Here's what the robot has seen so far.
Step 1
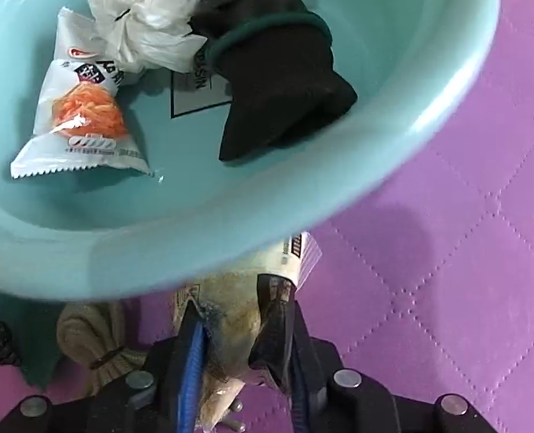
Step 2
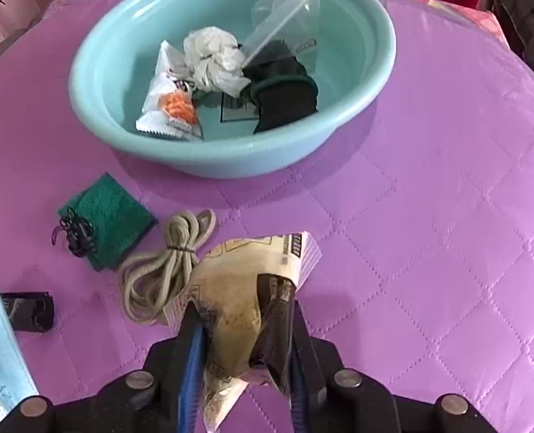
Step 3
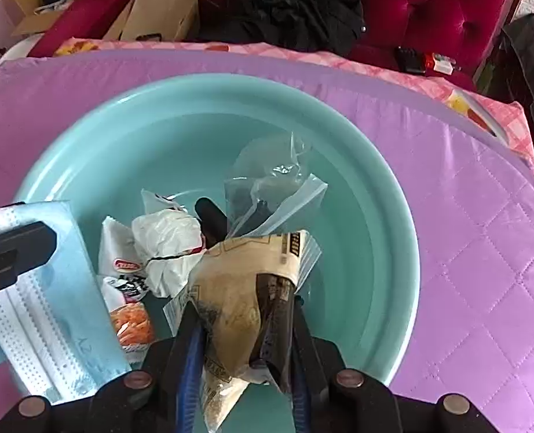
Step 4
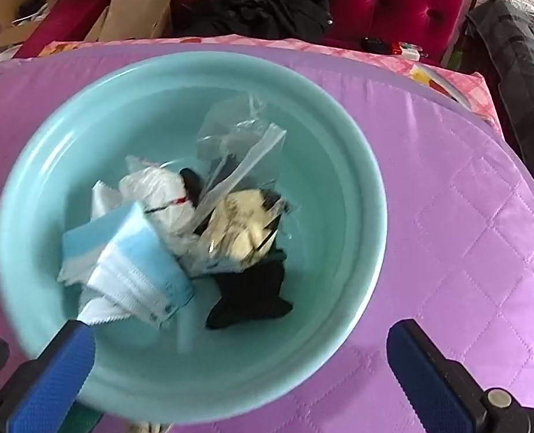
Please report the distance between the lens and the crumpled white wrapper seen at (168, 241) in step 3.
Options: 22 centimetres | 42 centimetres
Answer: 22 centimetres
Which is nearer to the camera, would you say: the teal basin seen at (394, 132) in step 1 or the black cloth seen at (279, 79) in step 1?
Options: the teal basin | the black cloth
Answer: the teal basin
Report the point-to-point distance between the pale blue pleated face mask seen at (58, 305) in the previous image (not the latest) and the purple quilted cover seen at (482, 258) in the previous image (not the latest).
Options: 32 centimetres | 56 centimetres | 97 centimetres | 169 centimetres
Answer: 32 centimetres
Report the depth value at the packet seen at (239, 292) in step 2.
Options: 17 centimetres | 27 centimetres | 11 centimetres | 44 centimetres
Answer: 11 centimetres
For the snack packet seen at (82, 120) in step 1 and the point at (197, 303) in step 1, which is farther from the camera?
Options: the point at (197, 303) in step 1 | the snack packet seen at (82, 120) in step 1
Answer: the snack packet seen at (82, 120) in step 1
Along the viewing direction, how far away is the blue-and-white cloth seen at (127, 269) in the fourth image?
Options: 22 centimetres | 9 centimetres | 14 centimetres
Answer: 22 centimetres
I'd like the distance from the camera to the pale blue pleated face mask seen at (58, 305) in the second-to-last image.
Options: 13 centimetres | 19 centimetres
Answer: 13 centimetres
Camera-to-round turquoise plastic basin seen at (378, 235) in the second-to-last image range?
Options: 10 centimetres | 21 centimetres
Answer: 21 centimetres
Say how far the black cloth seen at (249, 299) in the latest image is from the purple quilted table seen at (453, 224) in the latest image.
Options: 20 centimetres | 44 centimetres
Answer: 20 centimetres
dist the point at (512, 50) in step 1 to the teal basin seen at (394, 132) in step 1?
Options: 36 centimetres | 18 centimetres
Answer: 18 centimetres
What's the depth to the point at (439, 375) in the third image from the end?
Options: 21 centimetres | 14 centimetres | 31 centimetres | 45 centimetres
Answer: 21 centimetres
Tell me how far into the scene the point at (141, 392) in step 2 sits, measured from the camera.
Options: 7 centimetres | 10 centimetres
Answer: 7 centimetres
